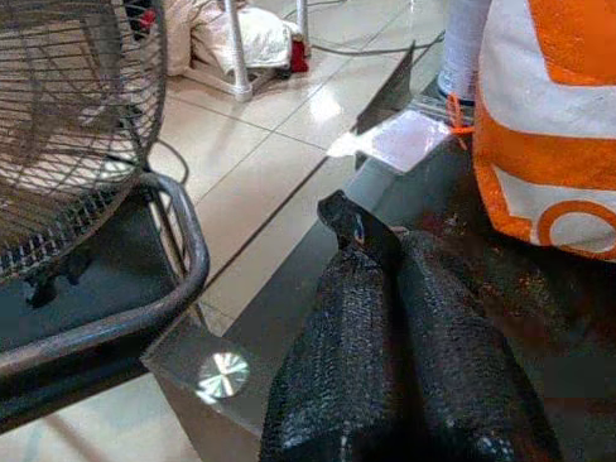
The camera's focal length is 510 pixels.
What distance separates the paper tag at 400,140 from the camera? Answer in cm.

45.1 centimeters

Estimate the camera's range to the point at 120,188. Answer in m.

0.434 meters

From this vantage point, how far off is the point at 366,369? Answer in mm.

62 millimeters

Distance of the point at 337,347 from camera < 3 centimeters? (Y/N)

N

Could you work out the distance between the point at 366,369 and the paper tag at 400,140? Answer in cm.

40.8 centimeters

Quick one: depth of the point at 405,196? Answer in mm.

404 millimeters

